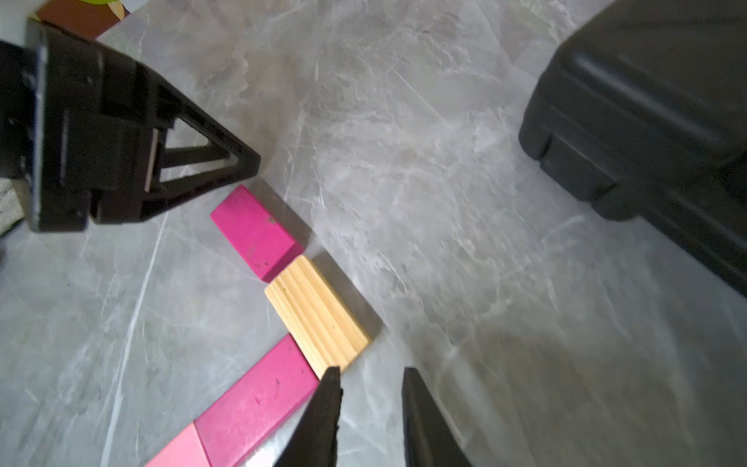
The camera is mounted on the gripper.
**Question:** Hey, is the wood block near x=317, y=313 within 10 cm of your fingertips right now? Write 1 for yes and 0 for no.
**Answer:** 1

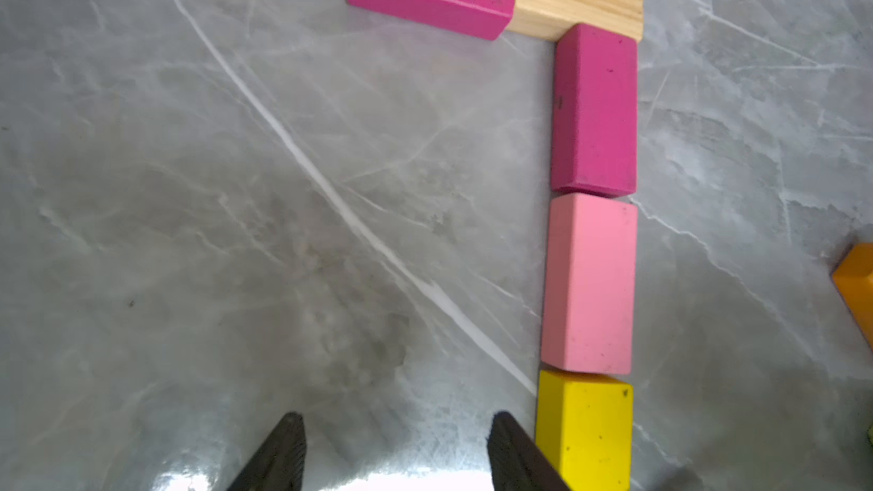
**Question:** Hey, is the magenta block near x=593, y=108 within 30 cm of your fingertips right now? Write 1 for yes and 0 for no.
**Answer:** 1

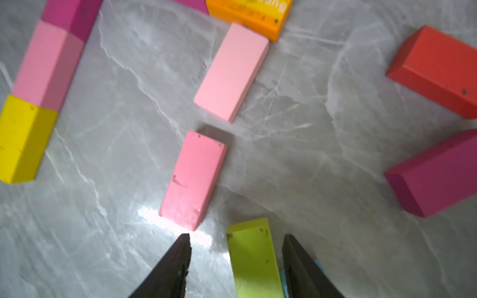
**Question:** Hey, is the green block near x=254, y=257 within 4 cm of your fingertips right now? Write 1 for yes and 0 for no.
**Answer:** 1

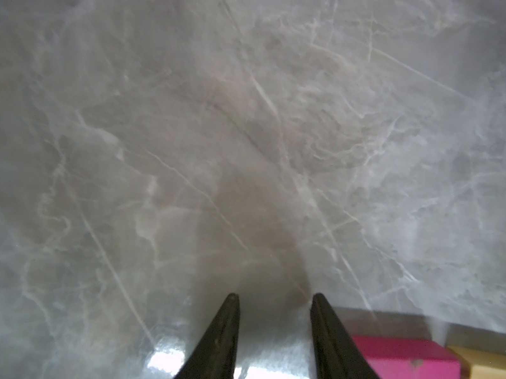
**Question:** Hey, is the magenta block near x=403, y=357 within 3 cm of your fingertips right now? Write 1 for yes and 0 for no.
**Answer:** 0

